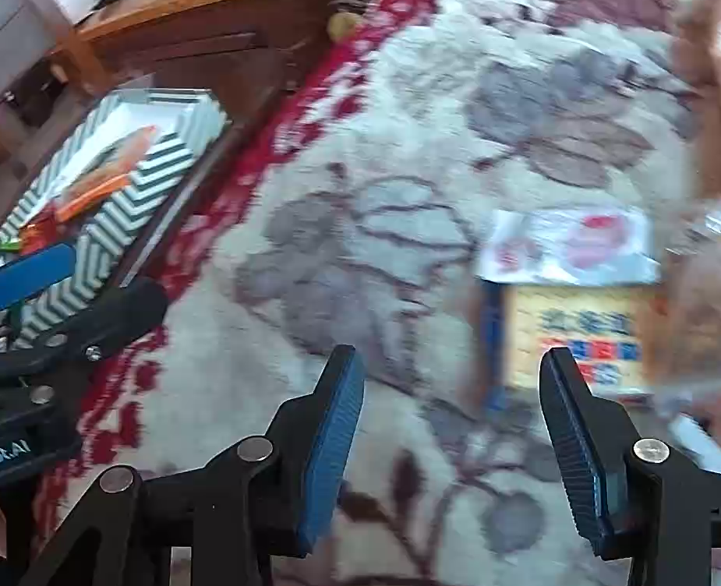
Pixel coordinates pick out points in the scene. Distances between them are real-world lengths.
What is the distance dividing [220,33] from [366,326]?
2.463 ft

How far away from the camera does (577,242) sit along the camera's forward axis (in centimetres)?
18.3

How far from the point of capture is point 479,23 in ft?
1.159

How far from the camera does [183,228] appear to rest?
34.8 centimetres

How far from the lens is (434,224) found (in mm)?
252

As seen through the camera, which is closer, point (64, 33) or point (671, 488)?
point (671, 488)

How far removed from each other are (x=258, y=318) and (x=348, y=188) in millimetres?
95

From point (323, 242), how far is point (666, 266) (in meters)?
0.178

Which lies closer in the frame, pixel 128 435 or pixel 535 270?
pixel 535 270

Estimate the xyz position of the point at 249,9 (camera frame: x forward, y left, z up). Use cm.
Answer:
(66.0, 19.6, 44.0)

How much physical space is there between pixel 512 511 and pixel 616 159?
0.647 feet

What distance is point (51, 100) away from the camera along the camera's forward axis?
6.925 feet

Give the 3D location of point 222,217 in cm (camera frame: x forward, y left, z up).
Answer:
(32.9, 9.9, 5.2)

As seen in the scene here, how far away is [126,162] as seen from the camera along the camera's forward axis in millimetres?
339

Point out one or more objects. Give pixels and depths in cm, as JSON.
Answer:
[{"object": "chevron-patterned box", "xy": [144, 190], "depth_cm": 33.1}, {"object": "yellow-and-blue packet", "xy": [573, 334], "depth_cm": 17.8}, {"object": "white-and-red packet", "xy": [573, 245], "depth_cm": 18.3}]

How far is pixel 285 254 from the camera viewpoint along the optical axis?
274 millimetres

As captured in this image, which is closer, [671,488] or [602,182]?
[671,488]

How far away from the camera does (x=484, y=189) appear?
25.2cm
